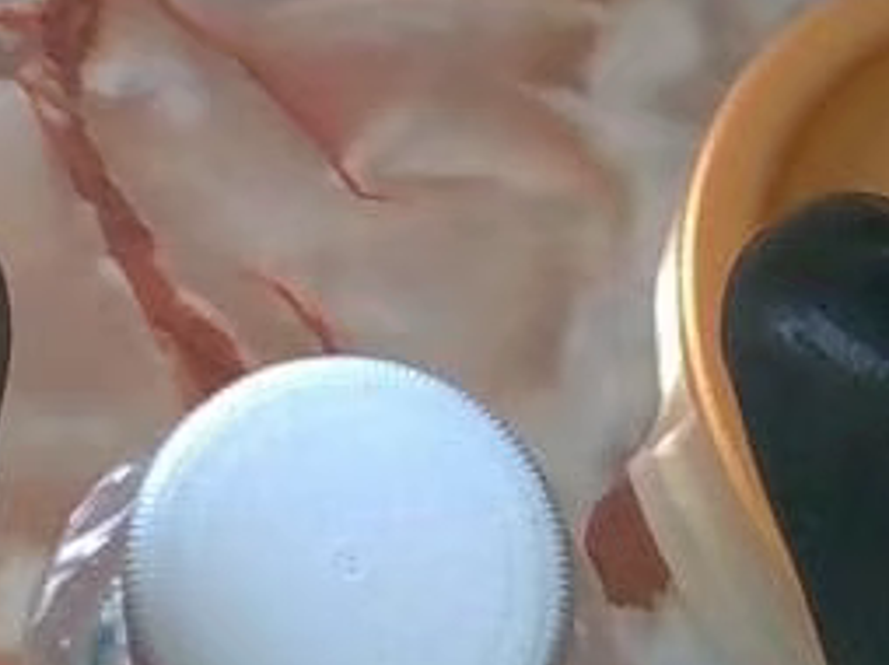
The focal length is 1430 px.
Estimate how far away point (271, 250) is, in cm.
25.2
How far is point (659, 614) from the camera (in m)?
0.221
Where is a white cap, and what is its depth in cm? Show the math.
Position in the image: (348, 544)
Edges: (124, 588), (568, 588)
Size in the image = 568 − 124 = 444 px
Real size ≈ 2.7 cm
Distance from the camera = focal length × real size ÷ size in the image = 1430 × 2.7 ÷ 444 = 8.7 cm
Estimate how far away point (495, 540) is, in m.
0.089
